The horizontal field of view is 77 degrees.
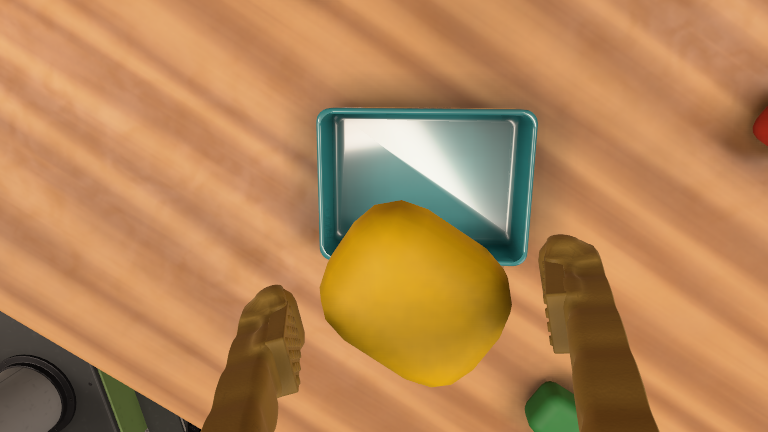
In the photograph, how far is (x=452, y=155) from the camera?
37.0 cm

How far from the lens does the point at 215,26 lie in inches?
14.33

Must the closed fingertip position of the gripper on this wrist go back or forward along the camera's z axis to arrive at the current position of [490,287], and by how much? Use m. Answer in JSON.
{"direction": "back", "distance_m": 0.026}

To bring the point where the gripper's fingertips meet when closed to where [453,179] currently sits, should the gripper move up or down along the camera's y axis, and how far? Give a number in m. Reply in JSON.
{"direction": "up", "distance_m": 0.056}

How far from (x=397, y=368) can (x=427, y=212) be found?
5.0cm

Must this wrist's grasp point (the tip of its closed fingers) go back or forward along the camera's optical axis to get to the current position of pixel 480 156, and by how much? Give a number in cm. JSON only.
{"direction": "forward", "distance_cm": 19.8}

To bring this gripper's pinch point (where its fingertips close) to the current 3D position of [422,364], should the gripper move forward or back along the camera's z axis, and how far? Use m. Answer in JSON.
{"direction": "back", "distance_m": 0.024}

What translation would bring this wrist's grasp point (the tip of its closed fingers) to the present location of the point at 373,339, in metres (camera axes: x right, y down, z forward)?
(-0.015, 0.010, -0.025)

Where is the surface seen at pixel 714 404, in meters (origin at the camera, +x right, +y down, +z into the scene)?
(0.280, 0.159, 0.407)

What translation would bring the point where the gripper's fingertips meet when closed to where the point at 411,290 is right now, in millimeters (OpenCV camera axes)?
(-4, -6, -31)

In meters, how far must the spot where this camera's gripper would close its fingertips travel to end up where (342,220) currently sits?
0.224

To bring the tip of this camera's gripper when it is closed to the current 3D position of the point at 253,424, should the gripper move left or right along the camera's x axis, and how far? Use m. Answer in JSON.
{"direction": "left", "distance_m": 0.040}

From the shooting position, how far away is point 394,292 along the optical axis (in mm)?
140

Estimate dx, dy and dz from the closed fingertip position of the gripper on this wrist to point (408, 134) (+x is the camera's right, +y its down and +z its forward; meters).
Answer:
(0.007, -0.090, 0.198)

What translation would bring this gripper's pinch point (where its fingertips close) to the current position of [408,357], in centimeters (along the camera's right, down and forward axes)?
(-0.4, 1.5, -2.4)

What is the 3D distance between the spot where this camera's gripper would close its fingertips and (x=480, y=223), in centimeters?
22.1

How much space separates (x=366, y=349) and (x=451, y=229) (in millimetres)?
47

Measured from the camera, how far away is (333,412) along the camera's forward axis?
0.436 m

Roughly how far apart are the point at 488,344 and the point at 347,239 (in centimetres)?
5.5

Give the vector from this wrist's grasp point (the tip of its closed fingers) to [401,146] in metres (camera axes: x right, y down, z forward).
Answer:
(0.002, -0.081, 0.200)
